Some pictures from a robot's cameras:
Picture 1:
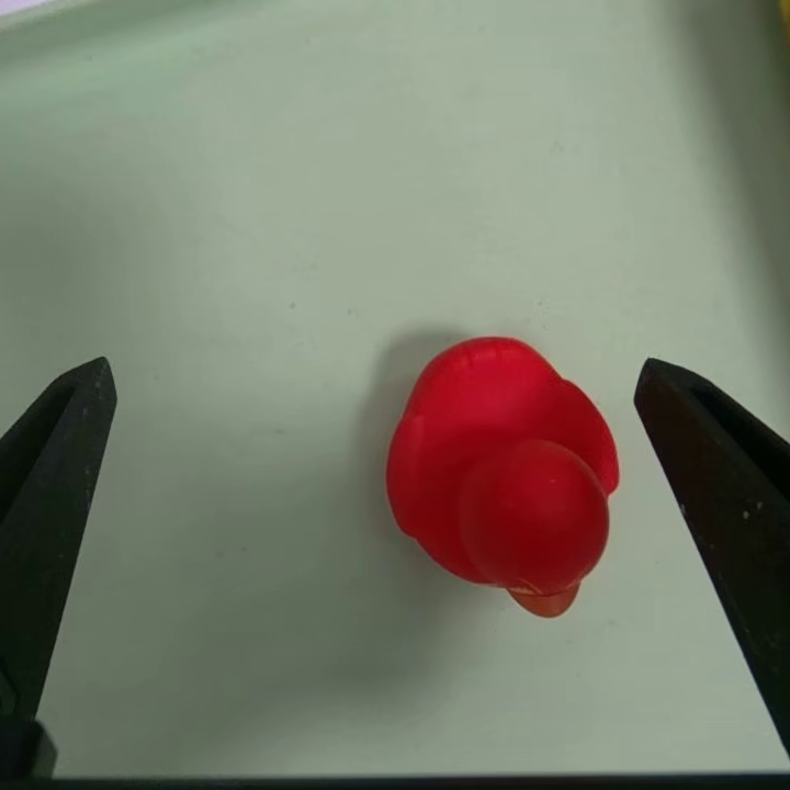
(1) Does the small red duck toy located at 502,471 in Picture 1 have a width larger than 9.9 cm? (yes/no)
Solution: no
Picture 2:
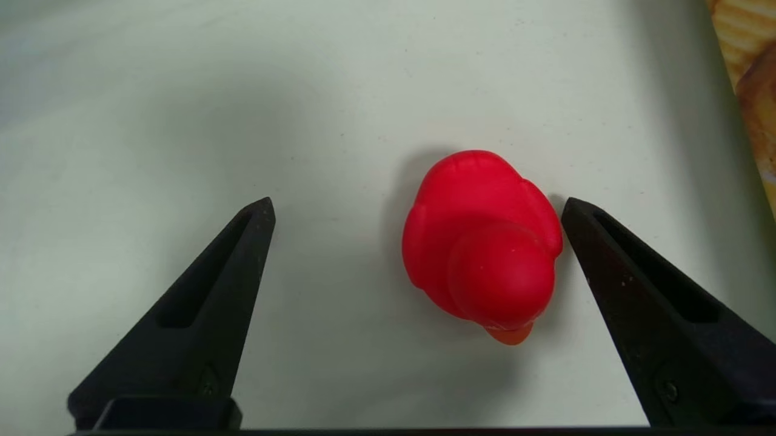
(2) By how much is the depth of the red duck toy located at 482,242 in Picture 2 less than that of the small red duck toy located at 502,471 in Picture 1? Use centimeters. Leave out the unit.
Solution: 2.9
